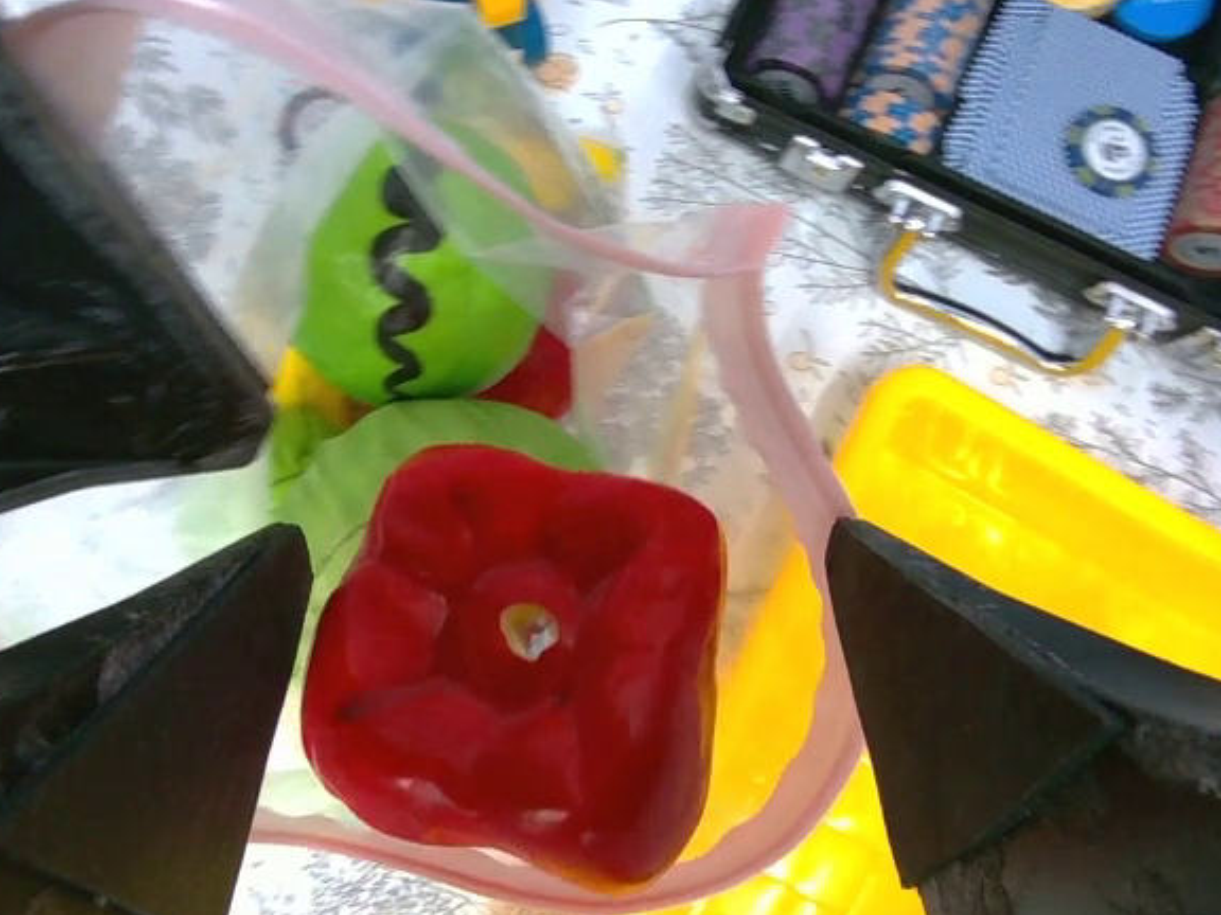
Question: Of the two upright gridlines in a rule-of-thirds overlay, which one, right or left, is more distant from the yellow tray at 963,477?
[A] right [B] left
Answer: B

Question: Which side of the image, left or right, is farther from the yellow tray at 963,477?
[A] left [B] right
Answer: A

